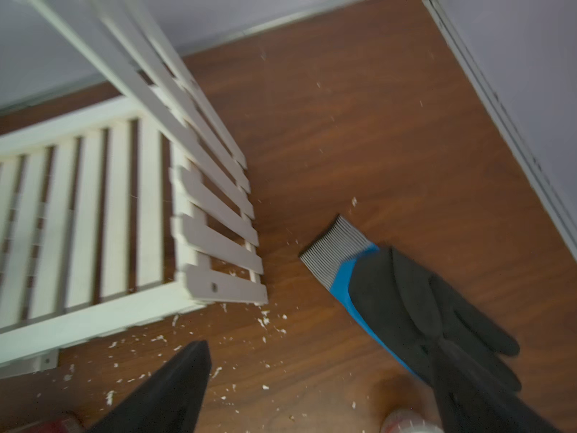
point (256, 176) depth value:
39 cm
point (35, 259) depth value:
26 cm
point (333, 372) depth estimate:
28 cm
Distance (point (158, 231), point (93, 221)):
7 cm
